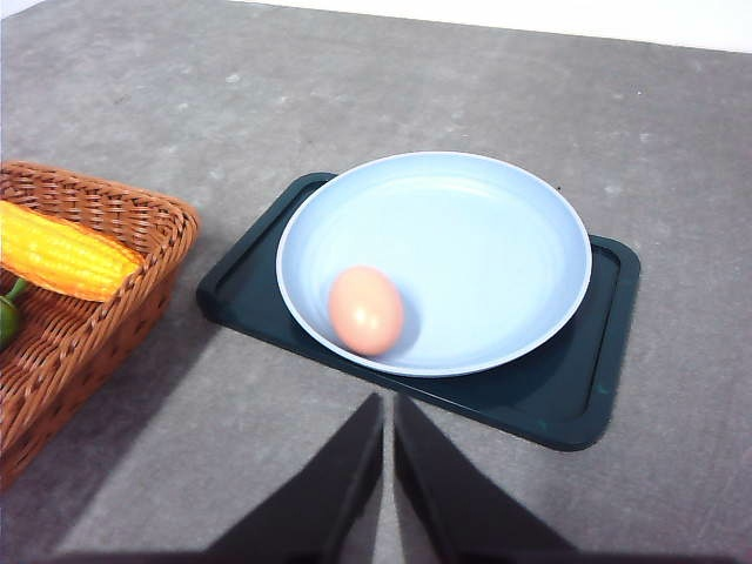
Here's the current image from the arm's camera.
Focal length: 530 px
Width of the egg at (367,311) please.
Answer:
4.2 centimetres wide.
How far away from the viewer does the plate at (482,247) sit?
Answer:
Estimated at 36.5 centimetres.
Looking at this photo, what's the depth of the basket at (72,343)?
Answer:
Looks like 26.2 centimetres.
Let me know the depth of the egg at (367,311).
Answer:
It's roughly 29.2 centimetres from the lens.
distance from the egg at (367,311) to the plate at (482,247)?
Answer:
Best guess: 11.3 centimetres.
